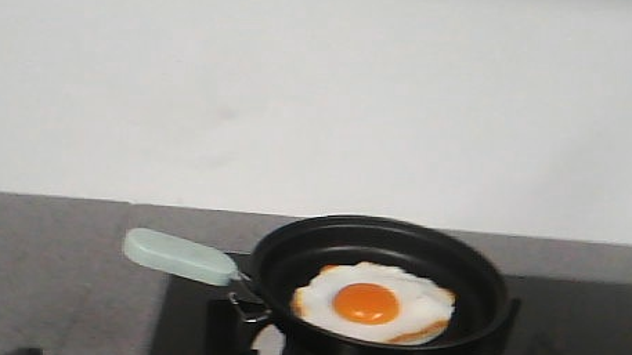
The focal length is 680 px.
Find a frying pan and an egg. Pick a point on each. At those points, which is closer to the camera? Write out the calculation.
Frying pan: at (292, 254), depth ≈ 48.3 cm
Egg: at (371, 303), depth ≈ 42.2 cm
Compare the depths: 42.2 < 48.3
Closer: egg
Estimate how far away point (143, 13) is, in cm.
61.5
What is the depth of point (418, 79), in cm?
65.6
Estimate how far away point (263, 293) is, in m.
0.40
